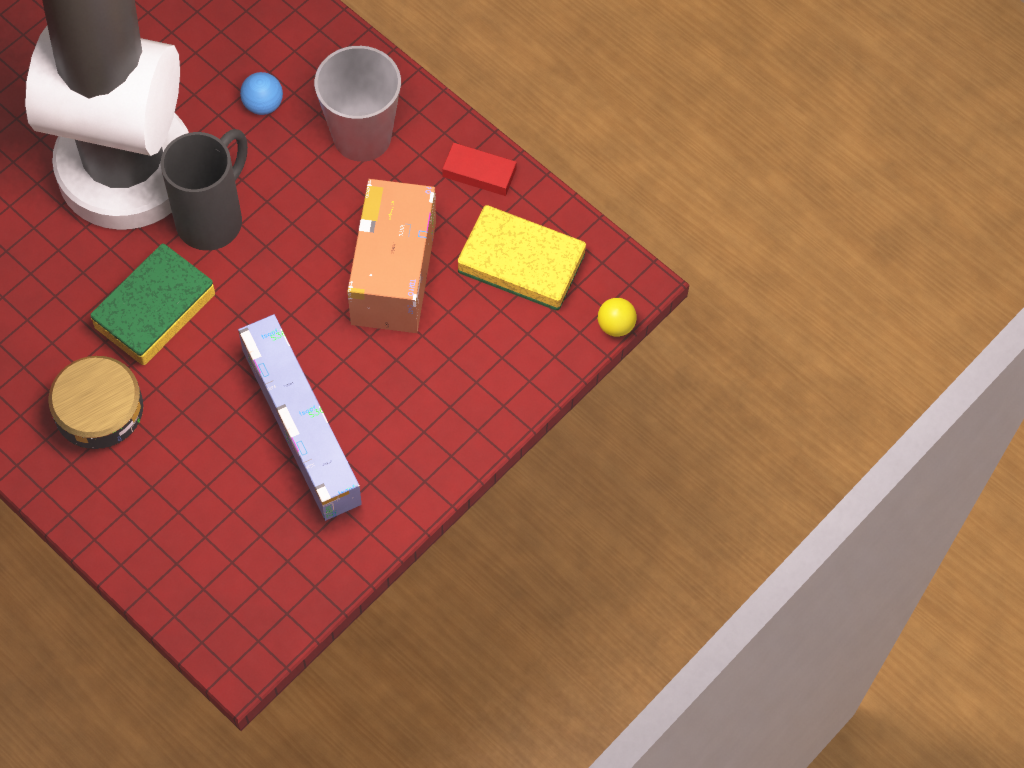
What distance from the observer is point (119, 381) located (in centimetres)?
201.5

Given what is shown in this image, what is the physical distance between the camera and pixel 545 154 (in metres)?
2.981

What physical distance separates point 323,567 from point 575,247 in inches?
15.85

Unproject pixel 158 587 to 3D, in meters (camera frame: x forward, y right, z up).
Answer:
(1.965, -0.324, -0.187)

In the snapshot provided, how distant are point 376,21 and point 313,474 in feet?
4.133

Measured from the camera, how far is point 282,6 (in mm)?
2241

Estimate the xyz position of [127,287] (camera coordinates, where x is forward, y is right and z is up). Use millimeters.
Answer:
(2066, -371, 93)

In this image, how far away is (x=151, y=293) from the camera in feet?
6.770

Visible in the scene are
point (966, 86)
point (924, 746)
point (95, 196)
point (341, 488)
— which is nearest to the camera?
point (341, 488)

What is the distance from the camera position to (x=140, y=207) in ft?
6.875

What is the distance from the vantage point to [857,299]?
289.4 cm

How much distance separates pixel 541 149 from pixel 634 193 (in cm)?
14.6

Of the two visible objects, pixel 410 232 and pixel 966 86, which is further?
pixel 966 86

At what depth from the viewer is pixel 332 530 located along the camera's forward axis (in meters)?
1.993

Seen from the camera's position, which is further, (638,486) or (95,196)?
(638,486)

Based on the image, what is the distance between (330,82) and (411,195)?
0.153 meters

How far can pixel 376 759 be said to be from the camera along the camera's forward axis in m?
2.611
